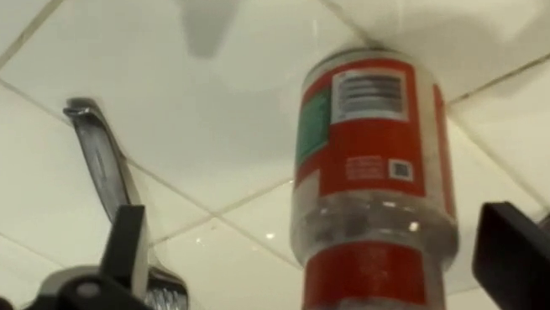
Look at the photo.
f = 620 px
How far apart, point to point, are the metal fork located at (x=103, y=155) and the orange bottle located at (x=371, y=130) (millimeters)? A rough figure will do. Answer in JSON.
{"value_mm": 125}

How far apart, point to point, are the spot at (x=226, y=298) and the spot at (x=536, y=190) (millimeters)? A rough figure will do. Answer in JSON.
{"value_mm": 179}

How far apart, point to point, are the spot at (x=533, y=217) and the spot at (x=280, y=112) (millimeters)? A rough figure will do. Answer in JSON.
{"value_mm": 116}

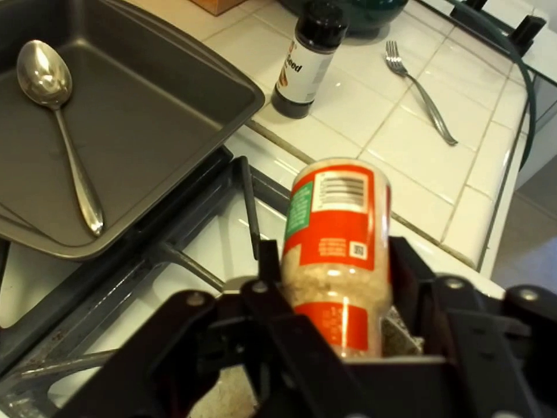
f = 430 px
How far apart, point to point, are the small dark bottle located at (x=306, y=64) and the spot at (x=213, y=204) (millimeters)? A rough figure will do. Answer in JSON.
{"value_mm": 161}

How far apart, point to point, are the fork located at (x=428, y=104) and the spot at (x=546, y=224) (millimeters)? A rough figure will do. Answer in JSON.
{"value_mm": 1711}

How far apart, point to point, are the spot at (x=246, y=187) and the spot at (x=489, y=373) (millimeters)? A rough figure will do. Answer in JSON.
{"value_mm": 290}

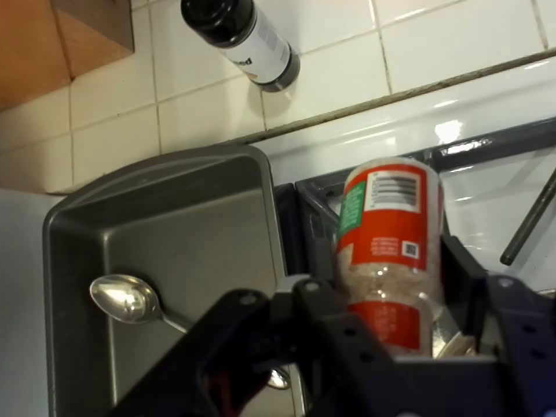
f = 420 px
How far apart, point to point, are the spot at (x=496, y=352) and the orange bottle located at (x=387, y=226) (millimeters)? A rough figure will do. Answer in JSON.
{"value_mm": 59}

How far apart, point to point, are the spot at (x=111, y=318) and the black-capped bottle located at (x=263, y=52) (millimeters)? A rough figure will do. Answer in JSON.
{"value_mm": 271}

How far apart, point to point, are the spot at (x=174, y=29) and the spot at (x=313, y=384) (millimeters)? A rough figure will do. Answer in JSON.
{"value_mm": 414}

